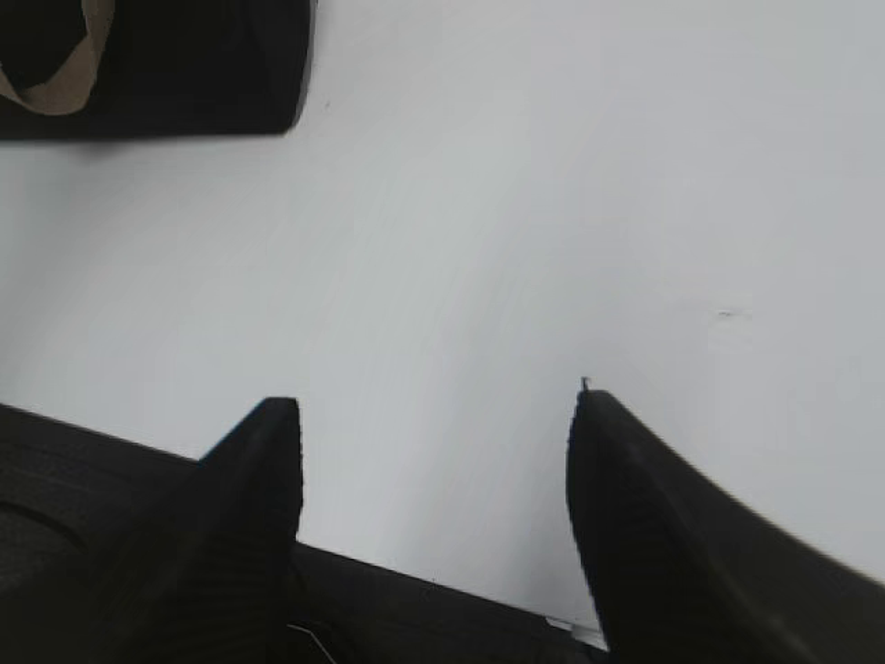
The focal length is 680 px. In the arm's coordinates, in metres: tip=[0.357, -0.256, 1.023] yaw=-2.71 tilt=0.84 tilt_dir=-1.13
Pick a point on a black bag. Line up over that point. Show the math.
Black bag: at (195, 71)
Where the gripper would land: (434, 551)
Error right in the picture ~ -0.136 m
Error up in the picture ~ 0.259 m
Picture right, in the arm's axes = (cos(yaw), sin(yaw)) = (cos(-2.71), sin(-2.71)) = (-0.908, -0.418)
Picture up, in the arm's axes = (-sin(yaw), cos(yaw)) = (0.418, -0.908)
Move = error right * picture right + error up * picture up = -0.136 * (-0.908, -0.418) + 0.259 * (0.418, -0.908) = (0.232, -0.178) m
Target = tip + move = (0.357, -0.256) + (0.232, -0.178) = (0.589, -0.434) m
Distance to move = sqrt(0.232**2 + (-0.178)**2) = 0.292 m
Lined up before moving (within 0.02 m)? 0.292 >= 0.02, so no
